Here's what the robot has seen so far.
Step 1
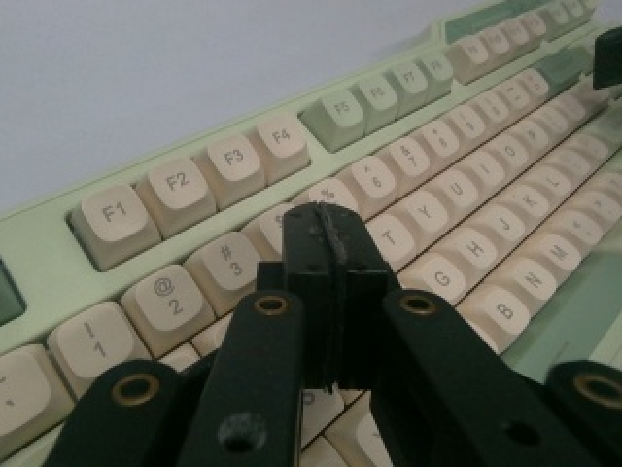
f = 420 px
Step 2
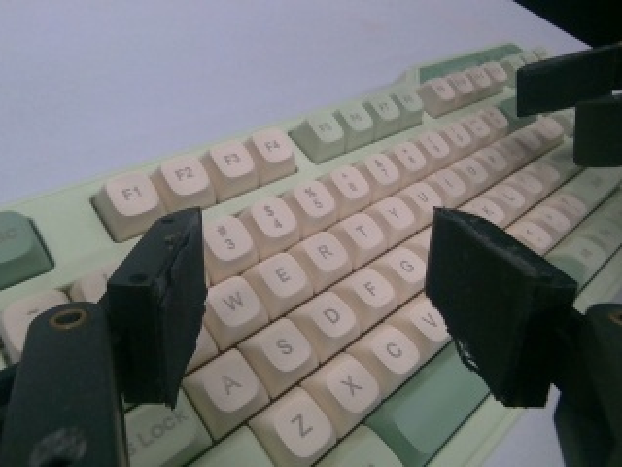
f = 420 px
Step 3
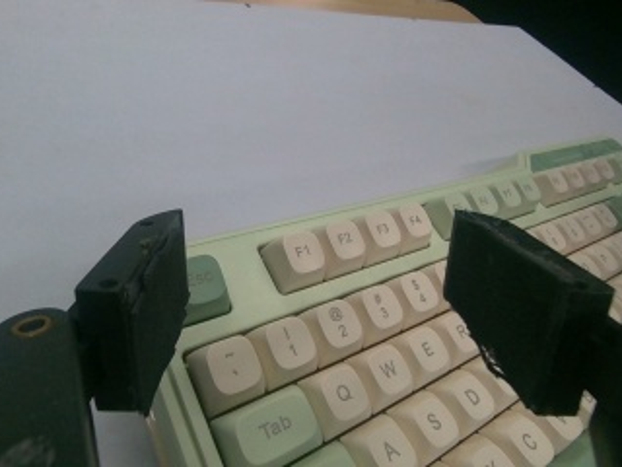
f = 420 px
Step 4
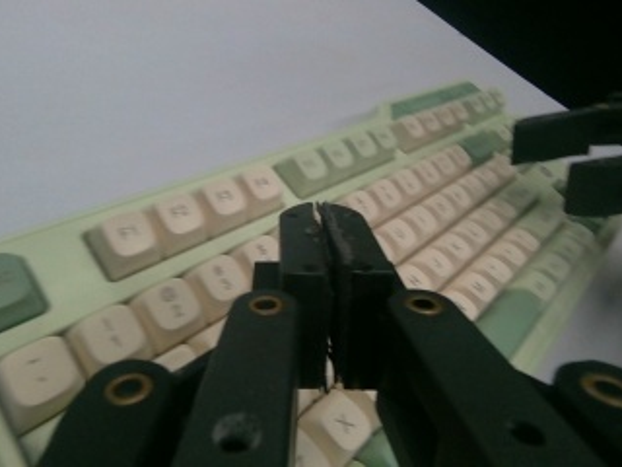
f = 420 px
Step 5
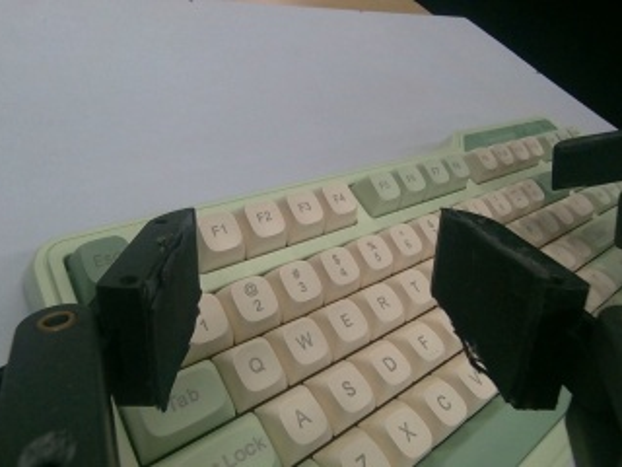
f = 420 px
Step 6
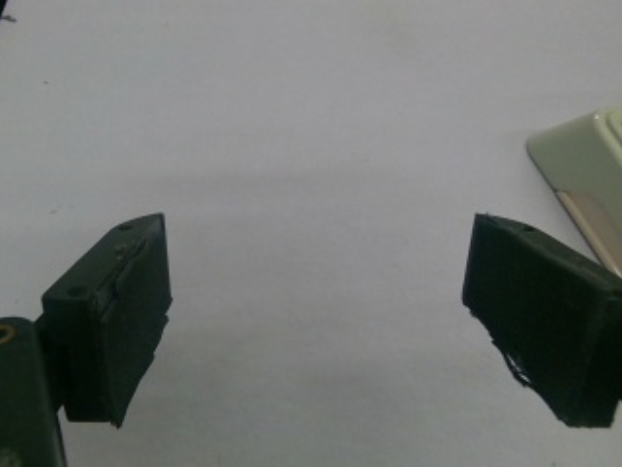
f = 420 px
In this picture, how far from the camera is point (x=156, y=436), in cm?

The depth is 10.7 centimeters.

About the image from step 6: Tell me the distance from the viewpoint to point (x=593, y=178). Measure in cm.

16.3 centimeters, roughly.

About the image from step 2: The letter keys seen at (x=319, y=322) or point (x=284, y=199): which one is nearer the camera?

That would be the letter keys seen at (x=319, y=322).

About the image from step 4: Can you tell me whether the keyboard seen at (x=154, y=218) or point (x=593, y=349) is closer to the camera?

The keyboard seen at (x=154, y=218) is closest.

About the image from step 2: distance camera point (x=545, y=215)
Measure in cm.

That's 19.3 centimeters.

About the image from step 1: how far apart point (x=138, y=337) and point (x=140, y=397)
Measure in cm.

Approximately 4.2 centimeters.

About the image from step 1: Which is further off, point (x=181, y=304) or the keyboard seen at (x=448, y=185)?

The farther one is the keyboard seen at (x=448, y=185).

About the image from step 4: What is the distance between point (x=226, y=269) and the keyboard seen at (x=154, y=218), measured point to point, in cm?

They're about 2.8 centimeters apart.

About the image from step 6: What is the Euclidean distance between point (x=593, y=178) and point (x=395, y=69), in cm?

I get 10.0 centimeters.

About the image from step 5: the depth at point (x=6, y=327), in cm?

It's 13.0 centimeters away.

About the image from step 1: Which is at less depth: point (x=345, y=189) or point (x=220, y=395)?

Point (x=220, y=395) is nearer.

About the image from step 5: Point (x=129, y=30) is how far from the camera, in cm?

27.0 centimeters.

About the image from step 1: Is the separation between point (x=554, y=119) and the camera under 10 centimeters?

No

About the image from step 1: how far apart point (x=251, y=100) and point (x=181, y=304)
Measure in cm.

I'd say 12.3 centimeters.

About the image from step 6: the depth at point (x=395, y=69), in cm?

Estimated at 21.3 centimeters.

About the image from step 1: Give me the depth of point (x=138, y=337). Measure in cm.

Somewhere near 9.5 centimeters.

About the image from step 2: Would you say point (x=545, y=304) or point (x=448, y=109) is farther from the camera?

Farther: point (x=448, y=109)

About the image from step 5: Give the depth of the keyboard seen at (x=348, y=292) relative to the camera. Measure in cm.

Its depth is about 15.5 centimeters.

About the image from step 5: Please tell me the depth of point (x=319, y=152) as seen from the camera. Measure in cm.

Maybe 25.7 centimeters.

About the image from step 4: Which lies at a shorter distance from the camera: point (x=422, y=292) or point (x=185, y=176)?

It looks like point (x=422, y=292) is nearer.

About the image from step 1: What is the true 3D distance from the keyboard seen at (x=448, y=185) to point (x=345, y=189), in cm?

Best guess: 4.1 centimeters.

